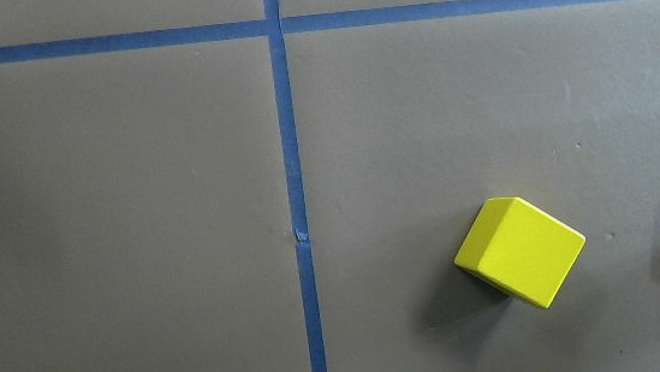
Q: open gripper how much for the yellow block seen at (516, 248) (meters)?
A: 0.062 m
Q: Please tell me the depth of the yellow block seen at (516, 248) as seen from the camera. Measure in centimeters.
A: 31.8 cm
